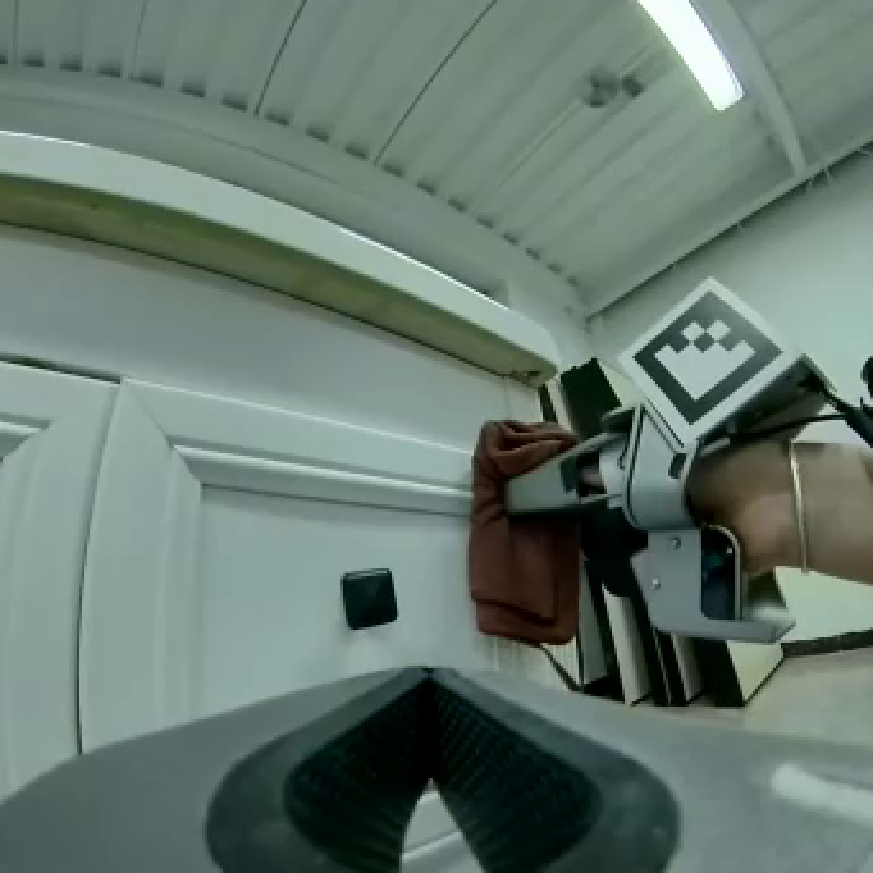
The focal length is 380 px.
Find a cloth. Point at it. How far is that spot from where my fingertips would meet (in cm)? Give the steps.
Where the fingertips would meet: at (443, 652), depth ≈ 11.0 cm
Cloth: at (523, 561), depth ≈ 24.8 cm
Forward = object depth - fingertip depth = 24.8 - 11.0 = 13.8 cm
Right of the fingertips ≈ 6.3 cm
Down from the fingertips ≈ 0.4 cm
Straight-line distance = √(forward² + right² + down²) = √(13.8² + 6.3² + 0.4²) = 15.2 cm
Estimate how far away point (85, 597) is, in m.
0.138
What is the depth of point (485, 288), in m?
2.341
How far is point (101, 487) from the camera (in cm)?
15.4
